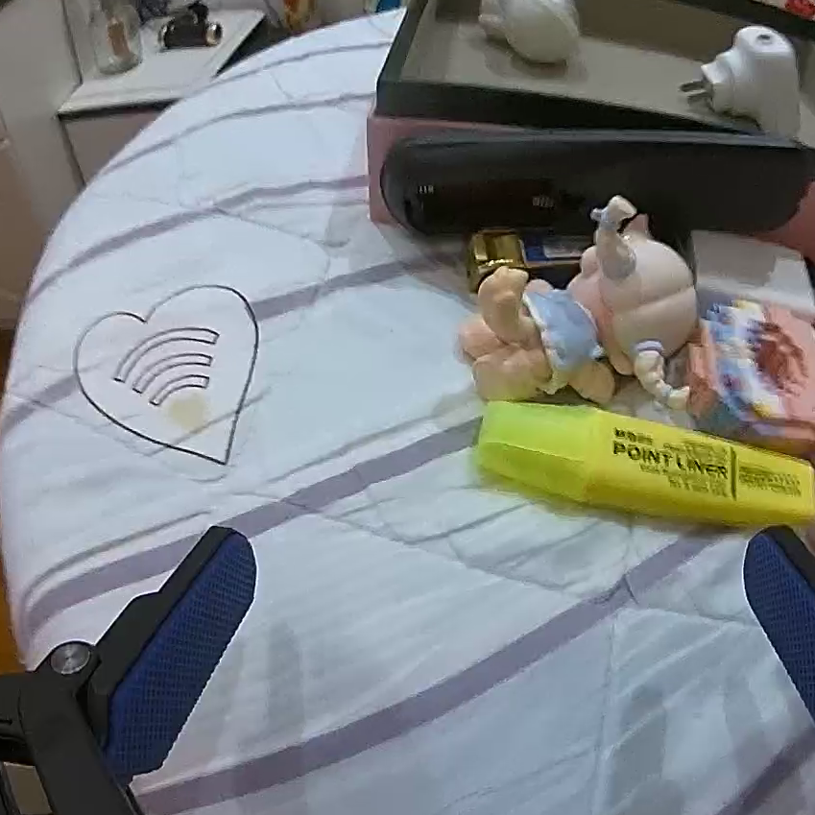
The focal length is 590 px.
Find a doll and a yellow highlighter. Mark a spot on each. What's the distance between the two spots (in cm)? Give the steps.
Doll: pixel (586, 316), depth ≈ 17.2 cm
Yellow highlighter: pixel (643, 464), depth ≈ 15.1 cm
Difference in the image plane ≈ 4.2 cm
Depth difference = 17.2 - 15.1 = 2.1 cm
Straight-line distance = √(difference in the image plane² + depth difference²) = √(4.2² + 2.1²) = 4.7 cm
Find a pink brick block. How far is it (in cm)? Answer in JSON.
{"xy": [769, 383], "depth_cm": 16.4}
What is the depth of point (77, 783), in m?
0.041
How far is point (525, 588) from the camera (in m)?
0.138
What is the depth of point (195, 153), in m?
0.227
